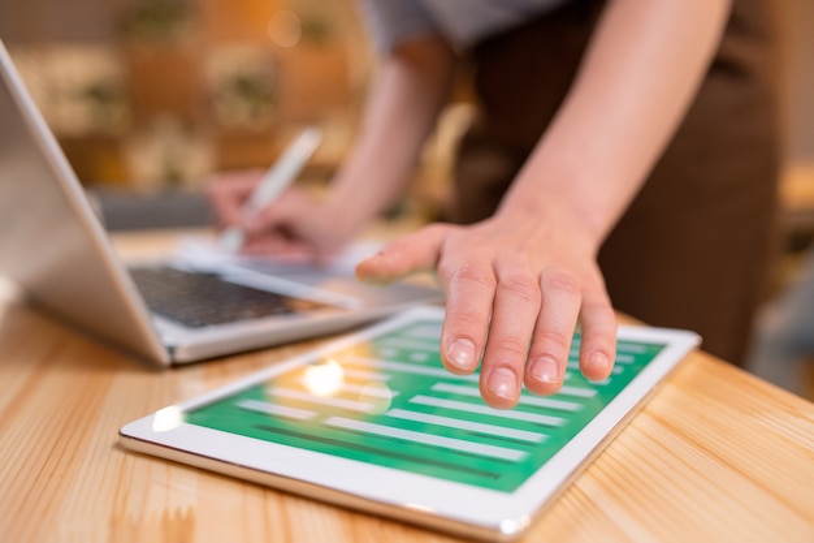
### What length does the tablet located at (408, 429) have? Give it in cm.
Roughly 26.0 centimetres

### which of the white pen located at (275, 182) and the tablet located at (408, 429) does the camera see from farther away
The white pen

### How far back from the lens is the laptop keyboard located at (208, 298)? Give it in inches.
Roughly 30.3 inches

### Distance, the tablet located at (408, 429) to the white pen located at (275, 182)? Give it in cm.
Roughly 53.0 centimetres

